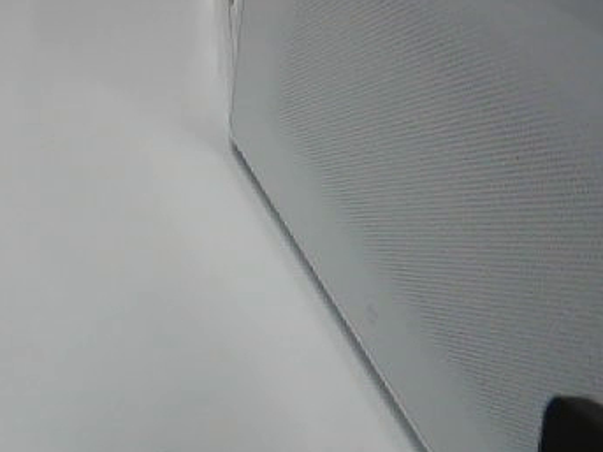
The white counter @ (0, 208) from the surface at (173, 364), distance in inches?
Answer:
5.6
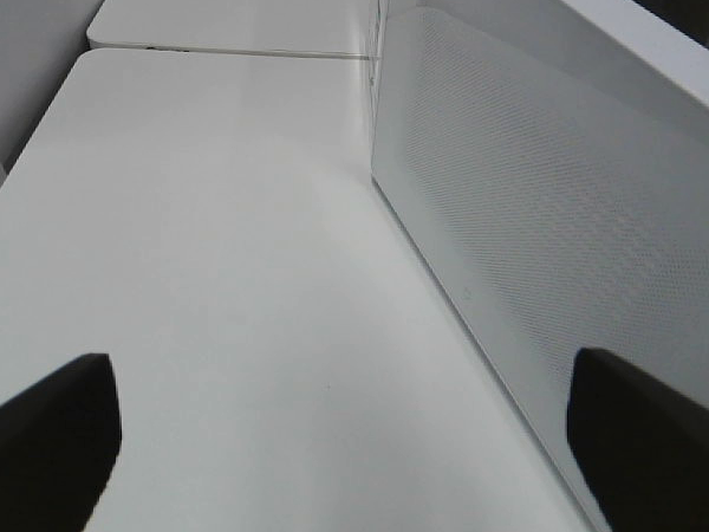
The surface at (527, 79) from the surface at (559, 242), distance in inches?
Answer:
3.3
